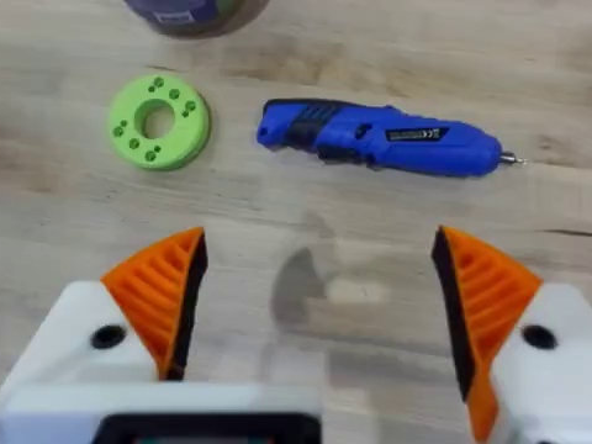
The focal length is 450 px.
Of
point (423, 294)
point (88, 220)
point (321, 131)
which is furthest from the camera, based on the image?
point (88, 220)

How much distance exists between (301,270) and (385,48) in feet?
0.728

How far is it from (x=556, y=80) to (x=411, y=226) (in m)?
0.191

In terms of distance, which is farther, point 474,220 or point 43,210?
point 43,210

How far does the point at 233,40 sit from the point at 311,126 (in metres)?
0.142

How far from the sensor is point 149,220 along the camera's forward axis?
16.49 inches

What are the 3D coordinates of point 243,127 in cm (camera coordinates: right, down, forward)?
(-4.9, -8.8, 42.2)

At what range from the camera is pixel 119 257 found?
0.417m

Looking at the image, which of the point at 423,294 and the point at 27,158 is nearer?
the point at 423,294

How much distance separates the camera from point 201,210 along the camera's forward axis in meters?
0.416

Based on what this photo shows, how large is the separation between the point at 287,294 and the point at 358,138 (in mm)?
148

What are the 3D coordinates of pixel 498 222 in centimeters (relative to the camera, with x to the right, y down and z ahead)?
(17.9, 0.1, 39.1)

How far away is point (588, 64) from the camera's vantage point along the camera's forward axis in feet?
1.319

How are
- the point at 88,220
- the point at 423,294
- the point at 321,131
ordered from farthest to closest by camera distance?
the point at 88,220, the point at 423,294, the point at 321,131

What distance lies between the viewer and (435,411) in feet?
1.238

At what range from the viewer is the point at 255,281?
0.404 meters

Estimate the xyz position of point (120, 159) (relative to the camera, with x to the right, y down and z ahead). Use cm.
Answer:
(-16.4, -5.9, 42.9)

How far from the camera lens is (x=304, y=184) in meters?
0.410

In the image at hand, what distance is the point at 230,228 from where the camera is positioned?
0.411 m

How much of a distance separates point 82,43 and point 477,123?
38.6 cm

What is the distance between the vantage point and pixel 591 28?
40.6 centimetres

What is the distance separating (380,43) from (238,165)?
17.6 cm

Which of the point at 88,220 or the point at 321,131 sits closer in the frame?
the point at 321,131
